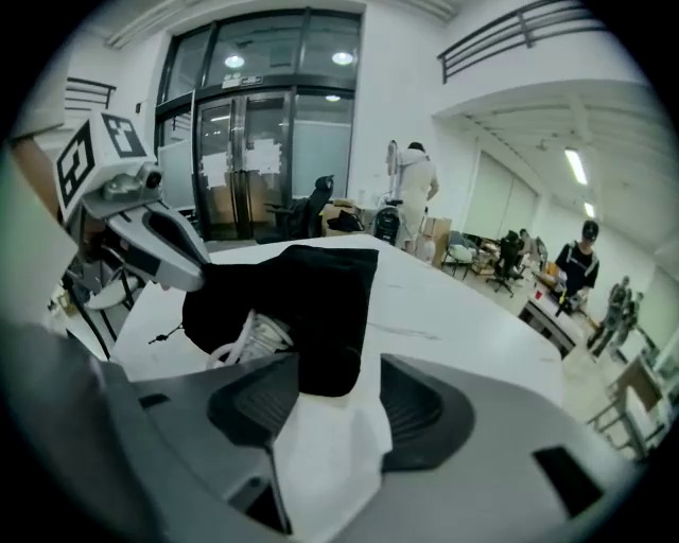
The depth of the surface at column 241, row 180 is 82 inches.
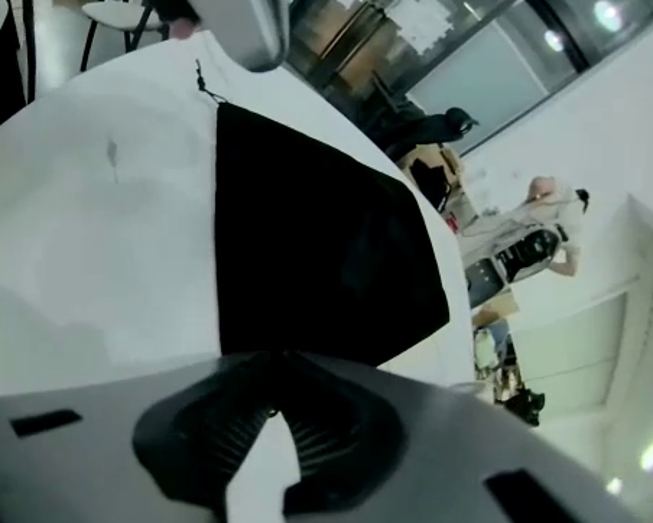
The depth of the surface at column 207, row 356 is 4 inches.
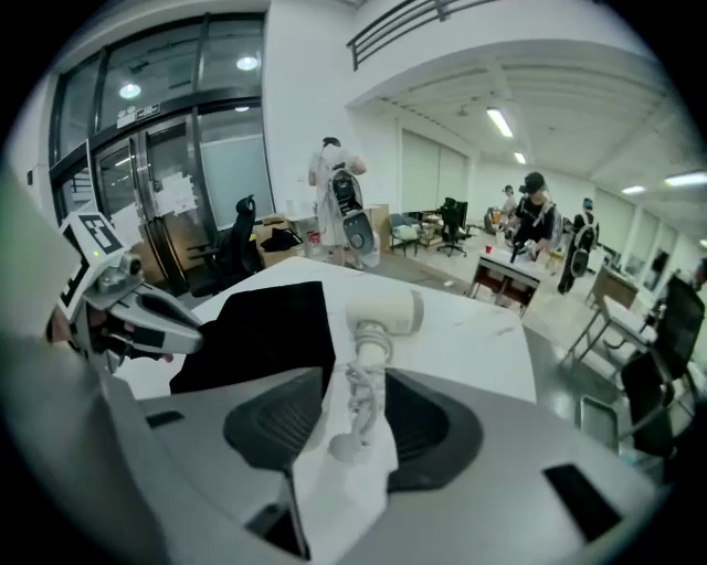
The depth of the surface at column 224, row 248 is 46 inches.
